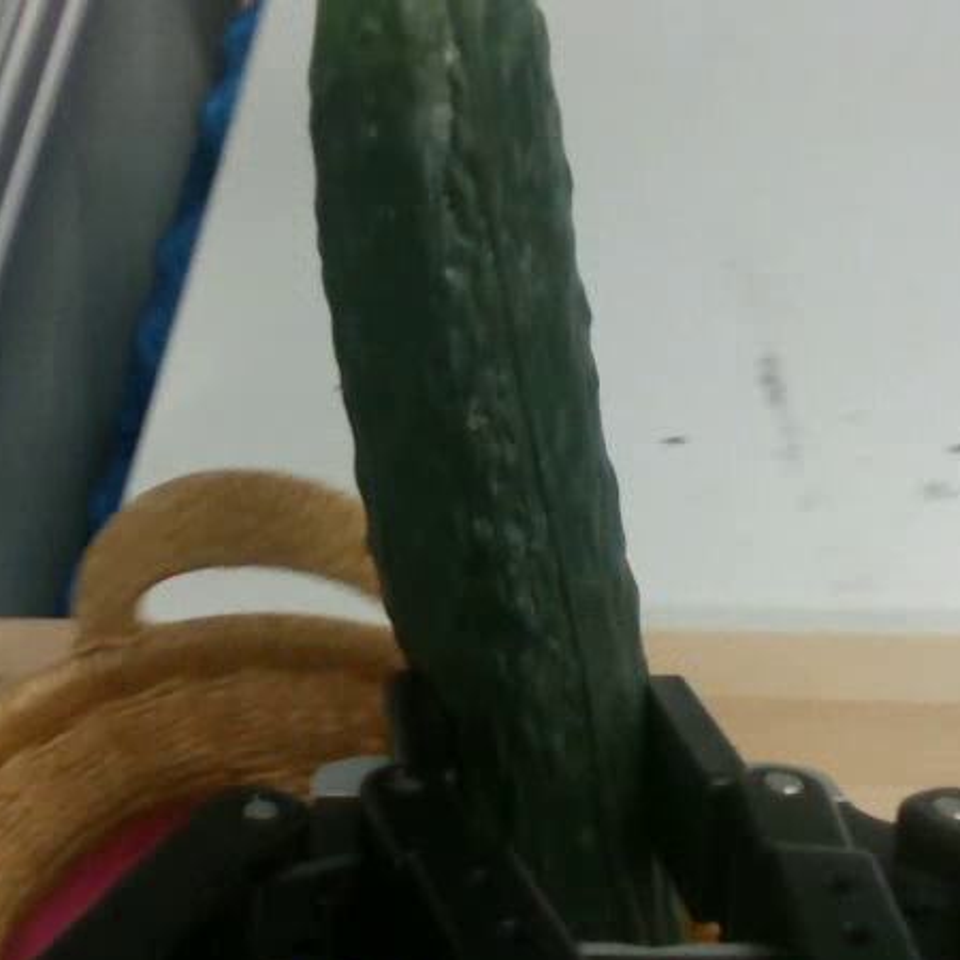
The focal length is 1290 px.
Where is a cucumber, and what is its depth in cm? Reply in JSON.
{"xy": [487, 470], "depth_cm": 14.9}
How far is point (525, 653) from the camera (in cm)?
15.4
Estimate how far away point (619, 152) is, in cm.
48.6
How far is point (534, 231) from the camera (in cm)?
15.0
